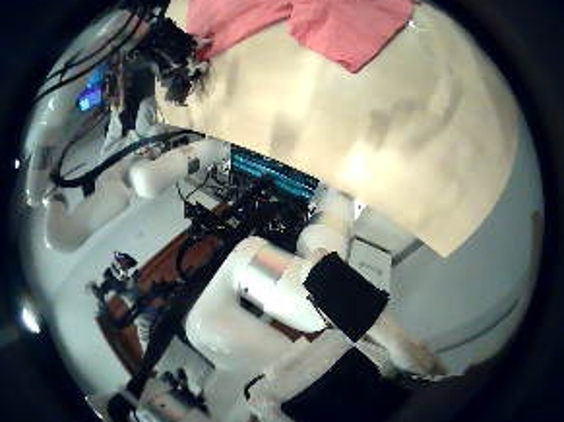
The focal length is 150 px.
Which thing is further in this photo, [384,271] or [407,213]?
[384,271]

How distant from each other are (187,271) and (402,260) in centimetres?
155.0

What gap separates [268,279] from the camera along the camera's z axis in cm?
17.4

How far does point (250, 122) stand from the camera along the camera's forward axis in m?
0.337

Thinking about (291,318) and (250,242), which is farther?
(250,242)

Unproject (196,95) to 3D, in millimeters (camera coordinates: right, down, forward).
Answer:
(-271, -379, 348)

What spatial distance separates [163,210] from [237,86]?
1.984 m

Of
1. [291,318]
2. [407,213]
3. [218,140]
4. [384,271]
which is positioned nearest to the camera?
[291,318]

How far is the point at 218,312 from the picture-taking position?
0.470 ft

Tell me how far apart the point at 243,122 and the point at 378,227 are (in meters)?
1.171

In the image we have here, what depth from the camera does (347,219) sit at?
0.284m

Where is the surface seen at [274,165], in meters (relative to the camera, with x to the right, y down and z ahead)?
(-0.023, -0.141, 0.441)

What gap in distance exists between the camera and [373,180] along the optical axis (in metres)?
0.280

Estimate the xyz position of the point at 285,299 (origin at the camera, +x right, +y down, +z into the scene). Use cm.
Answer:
(0.6, 10.7, 16.0)

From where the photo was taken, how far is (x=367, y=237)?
1.140 m

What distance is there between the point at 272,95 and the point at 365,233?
1.208 m

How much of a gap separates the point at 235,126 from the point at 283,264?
37.9cm

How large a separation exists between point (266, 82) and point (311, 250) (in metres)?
0.360

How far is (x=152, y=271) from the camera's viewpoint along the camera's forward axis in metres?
1.101

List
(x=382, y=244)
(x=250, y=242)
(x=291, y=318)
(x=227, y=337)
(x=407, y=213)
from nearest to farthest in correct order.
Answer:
1. (x=227, y=337)
2. (x=291, y=318)
3. (x=250, y=242)
4. (x=407, y=213)
5. (x=382, y=244)

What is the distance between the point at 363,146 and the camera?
9.92 inches

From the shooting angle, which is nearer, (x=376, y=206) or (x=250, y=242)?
(x=250, y=242)

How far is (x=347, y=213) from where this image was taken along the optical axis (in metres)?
0.295
